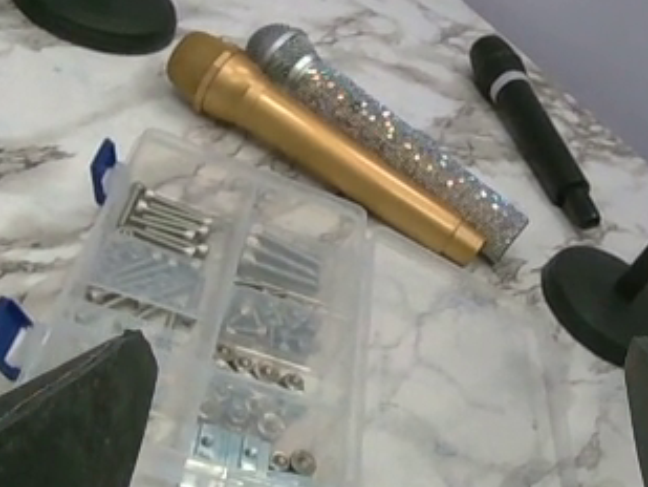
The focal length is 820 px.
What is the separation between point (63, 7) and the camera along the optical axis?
1.844 ft

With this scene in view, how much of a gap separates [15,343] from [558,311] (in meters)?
0.347

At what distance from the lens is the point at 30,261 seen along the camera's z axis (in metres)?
0.413

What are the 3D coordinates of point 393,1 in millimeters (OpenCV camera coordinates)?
(72, -247, 841)

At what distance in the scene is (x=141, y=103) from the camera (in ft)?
1.779

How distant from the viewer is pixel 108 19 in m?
0.569

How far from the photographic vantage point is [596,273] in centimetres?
57.6

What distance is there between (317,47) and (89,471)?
1.988 ft

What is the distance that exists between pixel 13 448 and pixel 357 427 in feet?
1.035

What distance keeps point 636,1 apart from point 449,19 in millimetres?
195

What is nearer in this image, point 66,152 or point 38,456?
point 38,456

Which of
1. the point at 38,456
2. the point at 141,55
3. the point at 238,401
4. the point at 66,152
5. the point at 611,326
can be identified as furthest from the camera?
the point at 141,55

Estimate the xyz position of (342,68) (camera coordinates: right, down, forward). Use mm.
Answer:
(17, -145, 686)

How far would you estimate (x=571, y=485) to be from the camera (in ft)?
1.430

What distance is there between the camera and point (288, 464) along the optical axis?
1.229ft

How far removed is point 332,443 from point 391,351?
0.272 ft

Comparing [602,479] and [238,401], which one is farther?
[602,479]

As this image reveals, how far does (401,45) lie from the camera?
76.5 cm

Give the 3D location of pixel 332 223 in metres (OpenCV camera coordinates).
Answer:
(0.006, -0.012, 0.526)

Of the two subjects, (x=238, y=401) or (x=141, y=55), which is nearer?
(x=238, y=401)

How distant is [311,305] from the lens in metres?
0.457

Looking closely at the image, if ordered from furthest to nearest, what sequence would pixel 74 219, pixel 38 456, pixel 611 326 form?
pixel 611 326 → pixel 74 219 → pixel 38 456

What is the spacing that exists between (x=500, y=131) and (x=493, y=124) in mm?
10
